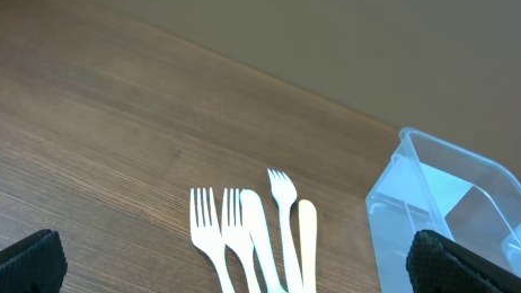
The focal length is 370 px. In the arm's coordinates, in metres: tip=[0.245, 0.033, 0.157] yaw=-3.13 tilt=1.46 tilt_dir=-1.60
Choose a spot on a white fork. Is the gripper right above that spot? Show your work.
White fork: pixel (208, 240)
Spot straight below the gripper: below the picture
Gap right in the picture ≈ 0.034 m
Gap up in the picture ≈ 0.139 m
Picture right, in the arm's axes = (cos(yaw), sin(yaw)) = (cos(-3.13), sin(-3.13)) = (-1.000, -0.012)
Picture up, in the arm's axes = (-sin(yaw), cos(yaw)) = (0.012, -1.000)
Move = gap right * picture right + gap up * picture up = 0.034 * (-1.000, -0.012) + 0.139 * (0.012, -1.000) = (-0.032, -0.139) m
New position = tip + move = (0.245, 0.033) + (-0.032, -0.139) = (0.213, -0.106) m
Length of the move = sqrt((-0.032)^2 + (-0.139)^2) = 0.143 m
Lined up (within 0.02 m)? 0.143 >= 0.02, so no
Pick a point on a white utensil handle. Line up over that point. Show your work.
White utensil handle: pixel (308, 212)
Spot straight below the gripper: below the picture
Gap right in the picture ≈ 0.133 m
Gap up in the picture ≈ 0.196 m
Picture right, in the arm's axes = (cos(yaw), sin(yaw)) = (cos(-3.13), sin(-3.13)) = (-1.000, -0.012)
Picture up, in the arm's axes = (-sin(yaw), cos(yaw)) = (0.012, -1.000)
Move = gap right * picture right + gap up * picture up = 0.133 * (-1.000, -0.012) + 0.196 * (0.012, -1.000) = (-0.131, -0.198) m
New position = tip + move = (0.245, 0.033) + (-0.131, -0.198) = (0.114, -0.165) m
Length of the move = sqrt((-0.131)^2 + (-0.198)^2) = 0.237 m
Lined up before the move (within 0.02 m)? 0.237 >= 0.02, so no
